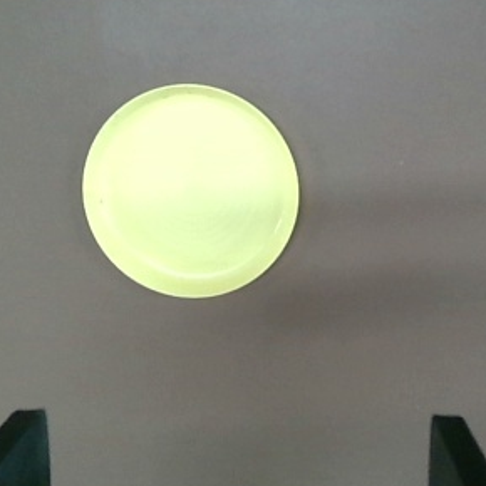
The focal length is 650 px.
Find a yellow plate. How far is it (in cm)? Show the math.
Position in the image: (188, 191)
Edges: (82, 191), (299, 191)
Size in the image = 299 - 82 = 217 px
True size ≈ 18.8 cm
Depth = focal length * true size / size in the image = 650 * 18.8 / 217 = 56.3 cm
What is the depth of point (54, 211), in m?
0.579
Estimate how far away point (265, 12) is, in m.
0.545
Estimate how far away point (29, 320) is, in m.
0.596
